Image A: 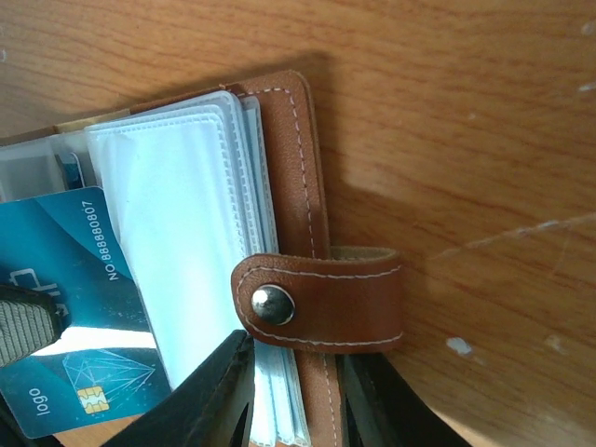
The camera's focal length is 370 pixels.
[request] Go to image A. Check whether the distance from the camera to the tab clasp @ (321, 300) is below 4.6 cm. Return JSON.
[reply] {"result": false}
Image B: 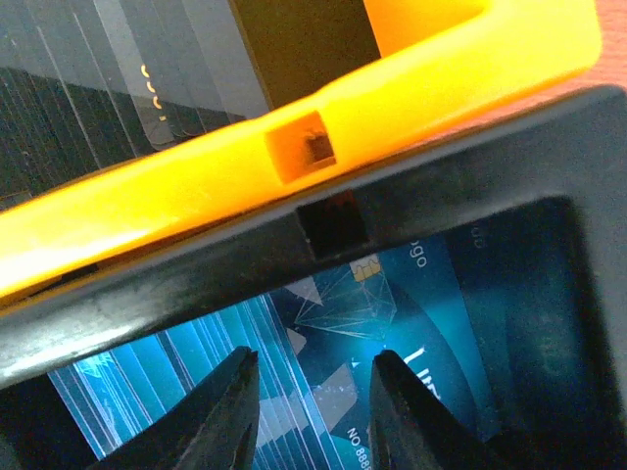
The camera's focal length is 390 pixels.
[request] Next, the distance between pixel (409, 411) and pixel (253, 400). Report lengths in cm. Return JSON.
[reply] {"result_cm": 4.1}
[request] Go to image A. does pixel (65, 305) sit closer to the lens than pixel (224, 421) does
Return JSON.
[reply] {"result": false}
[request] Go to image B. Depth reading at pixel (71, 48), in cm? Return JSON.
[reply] {"result_cm": 11.5}
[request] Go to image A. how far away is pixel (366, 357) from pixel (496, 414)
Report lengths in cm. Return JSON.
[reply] {"result_cm": 3.5}
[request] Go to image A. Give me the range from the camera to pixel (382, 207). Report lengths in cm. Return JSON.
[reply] {"result_cm": 8.2}
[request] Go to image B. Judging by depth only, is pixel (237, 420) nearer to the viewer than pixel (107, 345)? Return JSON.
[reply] {"result": false}
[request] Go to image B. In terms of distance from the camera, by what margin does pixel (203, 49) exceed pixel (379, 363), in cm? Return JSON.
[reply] {"result_cm": 2.7}
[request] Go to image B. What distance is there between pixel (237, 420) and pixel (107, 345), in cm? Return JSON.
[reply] {"result_cm": 3.8}
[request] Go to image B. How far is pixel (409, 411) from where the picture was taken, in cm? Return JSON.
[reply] {"result_cm": 6.4}
